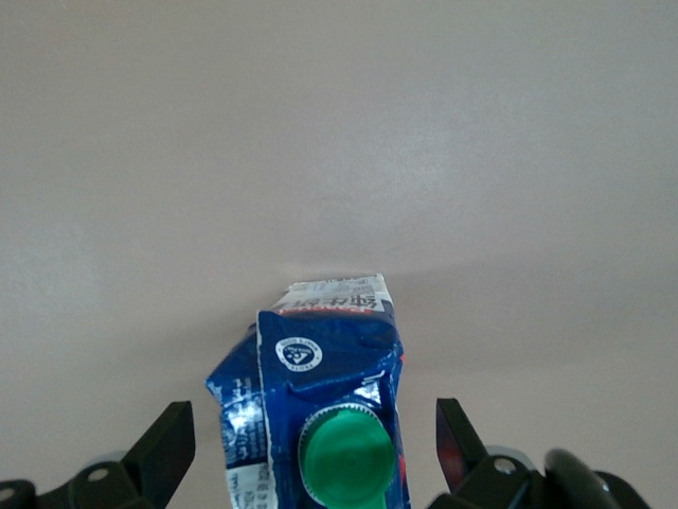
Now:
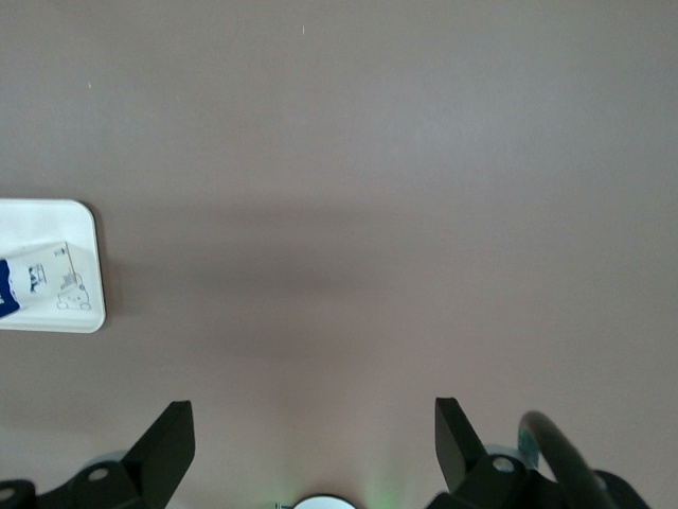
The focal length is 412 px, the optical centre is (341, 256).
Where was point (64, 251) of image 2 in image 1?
out of view
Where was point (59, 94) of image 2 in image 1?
out of view
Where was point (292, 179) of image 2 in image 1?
[107, 241]
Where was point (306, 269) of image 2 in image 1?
[178, 391]
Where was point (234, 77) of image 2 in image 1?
out of view
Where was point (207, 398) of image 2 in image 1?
out of view
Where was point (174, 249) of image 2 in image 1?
out of view
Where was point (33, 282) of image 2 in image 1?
out of view
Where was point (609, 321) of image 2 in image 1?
out of view
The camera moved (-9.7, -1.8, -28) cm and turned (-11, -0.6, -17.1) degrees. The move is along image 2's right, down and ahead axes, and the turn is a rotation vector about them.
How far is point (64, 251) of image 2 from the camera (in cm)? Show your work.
Same point in image 1: out of view, so can't triangulate
Depth ≈ 65.7 cm
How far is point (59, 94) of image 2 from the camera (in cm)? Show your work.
Same point in image 1: out of view, so can't triangulate
Depth ≈ 60.5 cm
